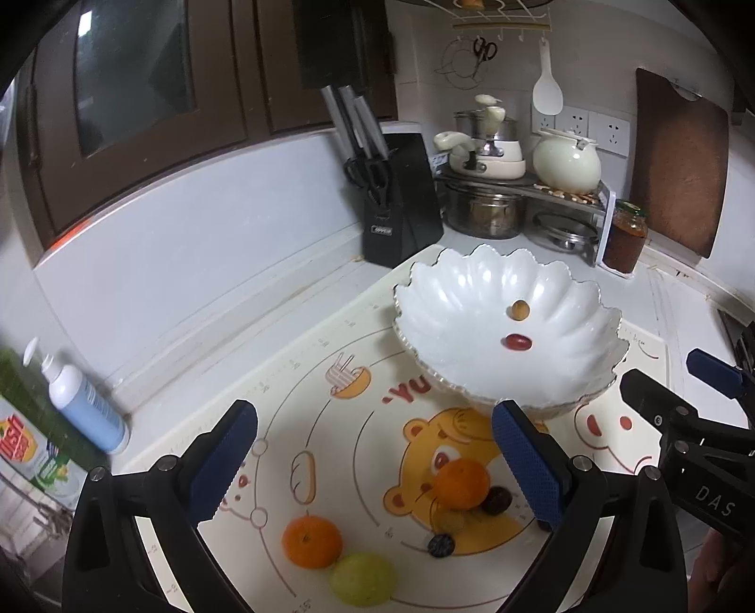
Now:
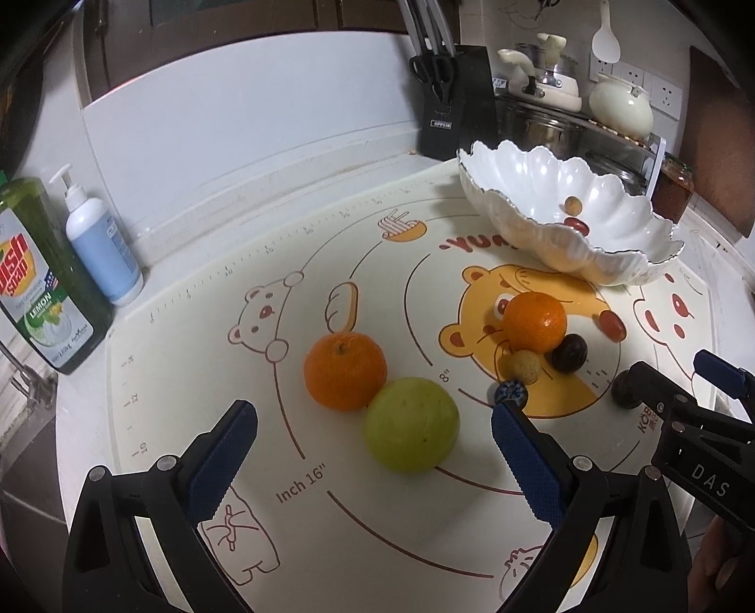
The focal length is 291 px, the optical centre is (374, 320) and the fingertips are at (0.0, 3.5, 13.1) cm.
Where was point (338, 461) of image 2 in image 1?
[319, 597]
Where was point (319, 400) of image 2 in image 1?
[297, 564]
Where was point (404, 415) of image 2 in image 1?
[353, 586]
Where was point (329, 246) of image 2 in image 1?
[285, 407]
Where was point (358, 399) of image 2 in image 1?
[324, 564]
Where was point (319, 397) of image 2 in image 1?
[297, 562]
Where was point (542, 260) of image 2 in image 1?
[477, 410]
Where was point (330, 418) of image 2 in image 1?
[307, 573]
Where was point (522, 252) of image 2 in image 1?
[459, 399]
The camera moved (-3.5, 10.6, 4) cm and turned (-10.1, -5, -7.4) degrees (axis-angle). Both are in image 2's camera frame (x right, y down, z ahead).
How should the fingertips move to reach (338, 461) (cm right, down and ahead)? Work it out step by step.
Match in image 1: (319, 597)
Lens distortion: too large to triangulate
Estimated depth ≈ 14.9 cm
Right of the camera ≈ -2.0 cm
Down from the camera ≈ 8.0 cm
From the fingertips = (right, down, depth) − fingertips = (-2.0, 8.0, 14.9) − (0.0, 3.5, 13.1) = (-2.0, 4.5, 1.8) cm
Between the fingers? no
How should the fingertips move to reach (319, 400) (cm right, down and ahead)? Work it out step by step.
Match in image 1: (297, 564)
Lens distortion: too large to triangulate
Estimated depth ≈ 15.4 cm
Right of the camera ≈ -3.0 cm
Down from the camera ≈ 4.4 cm
From the fingertips = (right, down, depth) − fingertips = (-3.0, 4.4, 15.4) − (0.0, 3.5, 13.1) = (-3.0, 0.9, 2.3) cm
Between the fingers? no
